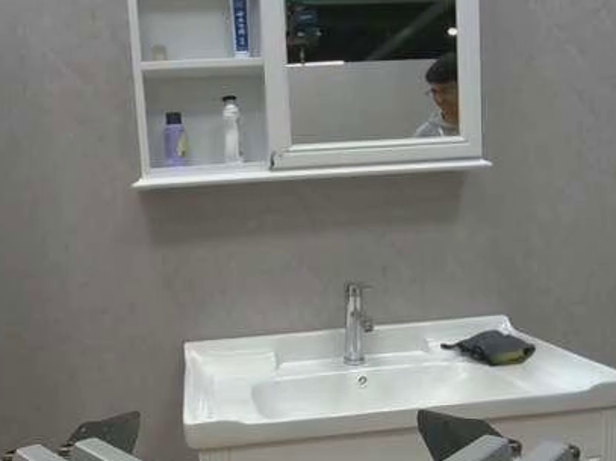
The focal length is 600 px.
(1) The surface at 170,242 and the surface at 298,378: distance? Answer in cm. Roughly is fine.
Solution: Best guess: 43 centimeters.
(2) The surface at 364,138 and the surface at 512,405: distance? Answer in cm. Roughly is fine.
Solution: Best guess: 65 centimeters.
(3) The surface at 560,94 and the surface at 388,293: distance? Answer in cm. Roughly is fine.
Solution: Best guess: 63 centimeters.
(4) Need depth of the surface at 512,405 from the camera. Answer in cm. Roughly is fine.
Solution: About 100 centimeters from the camera.
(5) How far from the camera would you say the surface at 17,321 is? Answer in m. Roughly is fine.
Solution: That's 1.29 meters.
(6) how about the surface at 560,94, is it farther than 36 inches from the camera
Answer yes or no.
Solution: Yes.
